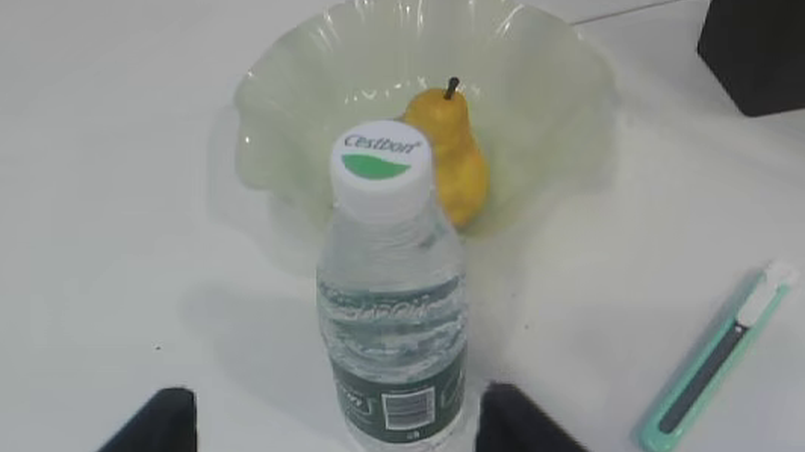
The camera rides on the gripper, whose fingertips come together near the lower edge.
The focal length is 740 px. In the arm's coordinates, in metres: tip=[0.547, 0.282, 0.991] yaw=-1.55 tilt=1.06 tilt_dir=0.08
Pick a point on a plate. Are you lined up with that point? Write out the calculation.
Plate: pixel (292, 85)
Going straight down, the gripper lands: below the picture
Offset right in the picture ≈ -0.042 m
Offset up in the picture ≈ 0.326 m
Picture right, in the arm's axes = (cos(yaw), sin(yaw)) = (cos(-1.55), sin(-1.55)) = (0.021, -1.000)
Picture up, in the arm's axes = (-sin(yaw), cos(yaw)) = (1.000, 0.021)
Move = offset right · picture right + offset up · picture up = -0.042 · (0.021, -1.000) + 0.326 · (1.000, 0.021) = (0.325, 0.049) m
Goal = tip + move = (0.547, 0.282) + (0.325, 0.049) = (0.872, 0.331) m
Length of the move = √(0.325² + 0.049²) = 0.329 m
Lined up (within 0.02 m)? 0.329 ≥ 0.02, so no
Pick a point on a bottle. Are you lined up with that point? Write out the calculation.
Bottle: pixel (389, 315)
Going straight down, the gripper lands: below the picture
Offset right in the picture ≈ 0.010 m
Offset up in the picture ≈ 0.094 m
Picture right, in the arm's axes = (cos(yaw), sin(yaw)) = (cos(-1.55), sin(-1.55)) = (0.021, -1.000)
Picture up, in the arm's axes = (-sin(yaw), cos(yaw)) = (1.000, 0.021)
Move = offset right · picture right + offset up · picture up = 0.010 · (0.021, -1.000) + 0.094 · (1.000, 0.021) = (0.094, -0.008) m
Goal = tip + move = (0.547, 0.282) + (0.094, -0.008) = (0.641, 0.274) m
Length of the move = √(0.094² + (-0.008)²) = 0.094 m
Lined up (within 0.02 m)? 0.094 ≥ 0.02, so no
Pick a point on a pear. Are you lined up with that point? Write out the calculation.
Pear: pixel (450, 164)
Going straight down, the gripper lands: below the picture
Offset right in the picture ≈ 0.046 m
Offset up in the picture ≈ 0.227 m
Picture right, in the arm's axes = (cos(yaw), sin(yaw)) = (cos(-1.55), sin(-1.55)) = (0.021, -1.000)
Picture up, in the arm's axes = (-sin(yaw), cos(yaw)) = (1.000, 0.021)
Move = offset right · picture right + offset up · picture up = 0.046 · (0.021, -1.000) + 0.227 · (1.000, 0.021) = (0.228, -0.041) m
Goal = tip + move = (0.547, 0.282) + (0.228, -0.041) = (0.775, 0.241) m
Length of the move = √(0.228² + (-0.041)²) = 0.232 m
Lined up (within 0.02 m)? 0.232 ≥ 0.02, so no
